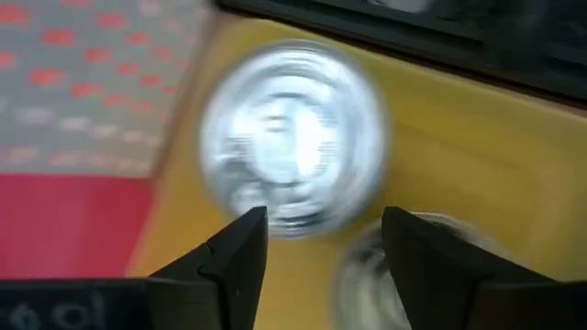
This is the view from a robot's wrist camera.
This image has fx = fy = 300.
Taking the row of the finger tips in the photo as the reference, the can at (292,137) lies above it.
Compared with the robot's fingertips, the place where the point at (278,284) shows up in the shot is lower.
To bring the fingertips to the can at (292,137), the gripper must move 1.2 cm to the left, 2.5 cm up and 1.9 cm forward.
